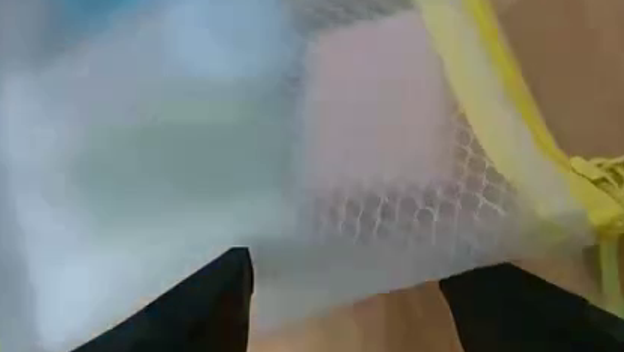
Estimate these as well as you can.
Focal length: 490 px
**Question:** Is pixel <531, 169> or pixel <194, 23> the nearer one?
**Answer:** pixel <531, 169>

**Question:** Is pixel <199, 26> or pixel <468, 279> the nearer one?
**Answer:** pixel <468, 279>

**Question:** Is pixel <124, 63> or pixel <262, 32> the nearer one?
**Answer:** pixel <262, 32>

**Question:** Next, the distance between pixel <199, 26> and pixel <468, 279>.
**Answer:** 12 centimetres

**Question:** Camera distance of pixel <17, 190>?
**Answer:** 20 centimetres

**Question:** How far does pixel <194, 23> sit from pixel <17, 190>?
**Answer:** 10 centimetres

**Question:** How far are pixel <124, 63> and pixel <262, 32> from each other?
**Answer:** 6 centimetres

